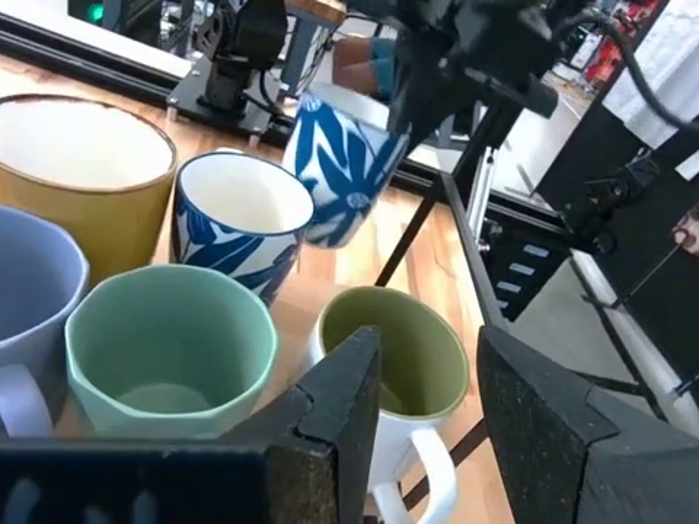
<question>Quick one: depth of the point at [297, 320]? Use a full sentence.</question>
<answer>The camera is separated from the point at [297, 320] by 384 mm.</answer>
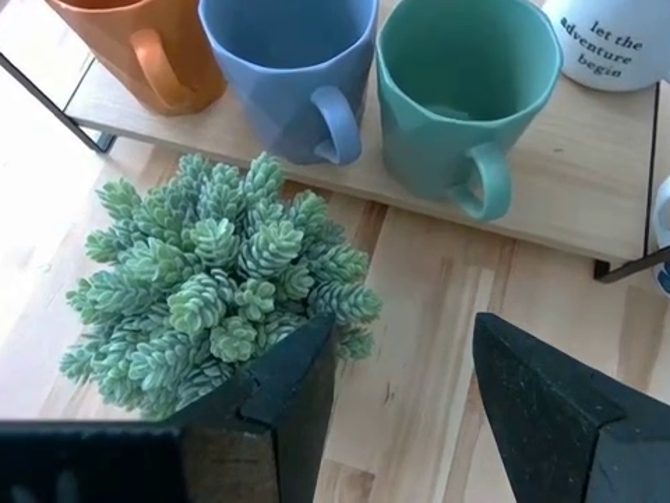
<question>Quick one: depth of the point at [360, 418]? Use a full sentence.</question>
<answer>The camera is separated from the point at [360, 418] by 291 mm.</answer>
